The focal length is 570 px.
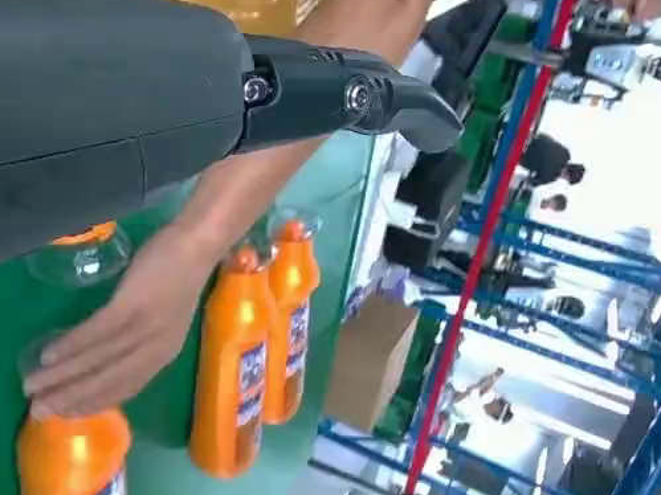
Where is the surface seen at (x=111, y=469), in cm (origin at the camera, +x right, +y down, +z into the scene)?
(-15.8, 16.0, 39.9)

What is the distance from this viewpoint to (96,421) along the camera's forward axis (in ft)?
1.28

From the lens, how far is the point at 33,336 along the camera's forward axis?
0.39m

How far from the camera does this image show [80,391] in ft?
1.23

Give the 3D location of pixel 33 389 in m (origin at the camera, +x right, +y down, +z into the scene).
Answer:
(-0.198, 0.095, 0.369)

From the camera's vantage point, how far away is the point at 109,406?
39.3 centimetres

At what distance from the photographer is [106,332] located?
37.7 cm

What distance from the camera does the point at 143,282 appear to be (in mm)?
385

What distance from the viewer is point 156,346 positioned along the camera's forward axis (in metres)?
0.39

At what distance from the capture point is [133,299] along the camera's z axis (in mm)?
383

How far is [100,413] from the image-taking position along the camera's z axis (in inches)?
15.34

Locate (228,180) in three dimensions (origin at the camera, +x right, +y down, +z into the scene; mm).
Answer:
(-72, -47, 399)

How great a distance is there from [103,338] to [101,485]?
4.34 inches
